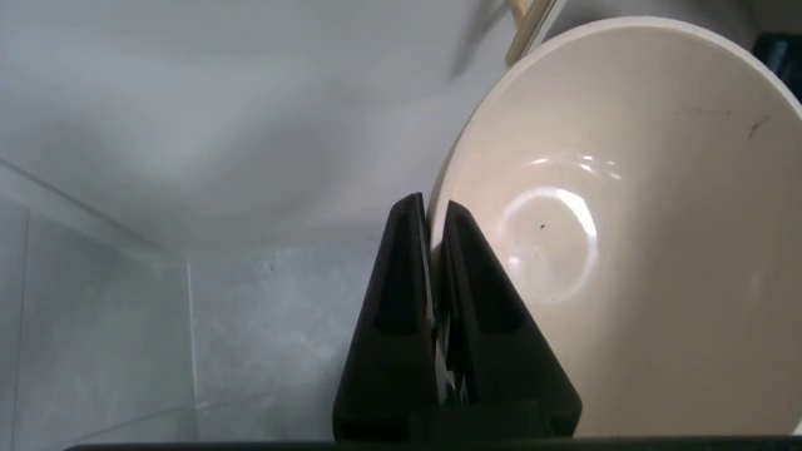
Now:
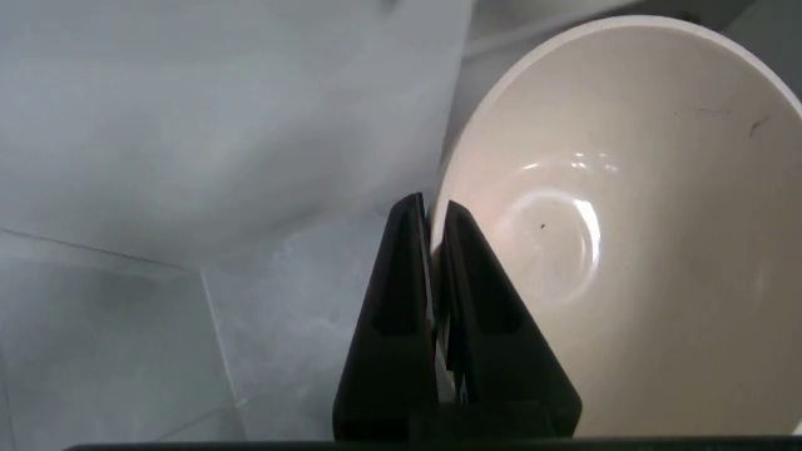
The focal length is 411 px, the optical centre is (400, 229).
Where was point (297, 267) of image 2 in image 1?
[284, 279]
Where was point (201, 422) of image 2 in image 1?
[162, 419]
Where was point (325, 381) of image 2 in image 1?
[290, 395]
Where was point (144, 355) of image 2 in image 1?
[126, 339]
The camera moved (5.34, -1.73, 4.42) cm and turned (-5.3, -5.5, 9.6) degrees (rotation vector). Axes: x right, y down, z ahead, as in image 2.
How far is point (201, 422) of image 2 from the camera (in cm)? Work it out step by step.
Same point in image 1: (162, 419)
Lens distortion: small
With the camera's turn undone = (162, 419) rotated by (5.3, 5.5, -9.6) degrees = (248, 398)
Shift in x = 248 - 201 = 47 px
Pixels from centre = 248 - 400 = -152 px
Depth = (focal length * move right - pixels from centre * move ahead) / shift = (411 * 5.34 - (-152) * 4.42) / 47 = (2194.74 - (-671.84)) / 47 = 2866.58 / 47 = 61.0 cm
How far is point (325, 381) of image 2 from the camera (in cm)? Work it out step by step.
Same point in image 1: (290, 395)
Lens distortion: small
With the camera's turn undone = (290, 395) rotated by (5.3, 5.5, -9.6) degrees = (359, 362)
Shift in x = 359 - 325 = 34 px
Pixels from centre = 359 - 400 = -41 px
Depth = (focal length * move right - pixels from centre * move ahead) / shift = (411 * 5.34 - (-41) * 4.42) / 34 = (2194.74 - (-181.22)) / 34 = 2375.96 / 34 = 69.9 cm
